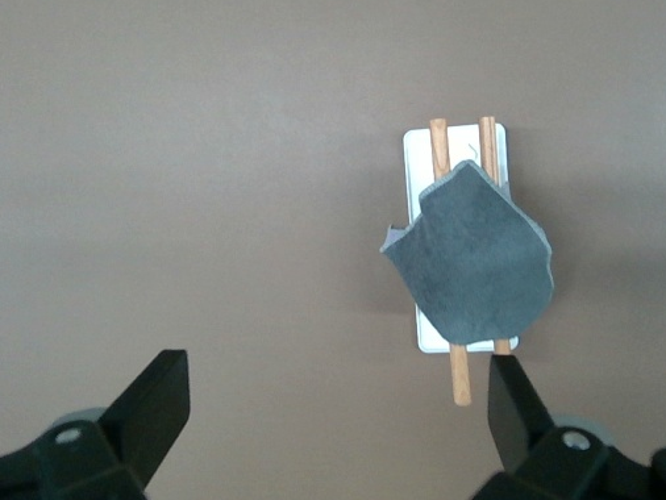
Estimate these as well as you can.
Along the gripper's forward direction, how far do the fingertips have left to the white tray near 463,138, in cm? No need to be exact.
Around 38 cm forward.
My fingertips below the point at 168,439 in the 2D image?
No.
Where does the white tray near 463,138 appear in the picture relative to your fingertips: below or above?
The white tray near 463,138 appears above the fingertips in the picture.
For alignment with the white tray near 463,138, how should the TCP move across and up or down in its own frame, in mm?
It's 105 mm to the right and 84 mm up in the gripper's frame.
